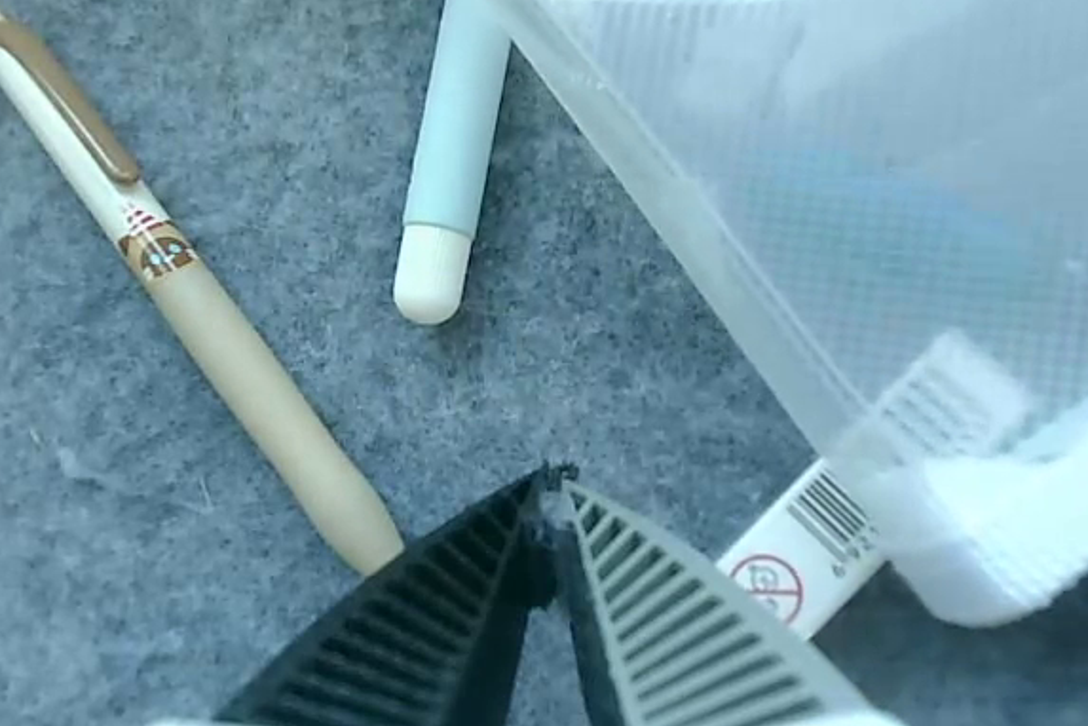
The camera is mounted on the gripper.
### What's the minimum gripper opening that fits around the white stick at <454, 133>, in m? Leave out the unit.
0.012

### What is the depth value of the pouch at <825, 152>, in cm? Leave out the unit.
12.9

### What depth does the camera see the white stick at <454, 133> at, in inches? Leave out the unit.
5.3

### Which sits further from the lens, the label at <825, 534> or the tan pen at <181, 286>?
tan pen

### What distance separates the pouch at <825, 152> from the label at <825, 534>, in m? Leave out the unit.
0.057

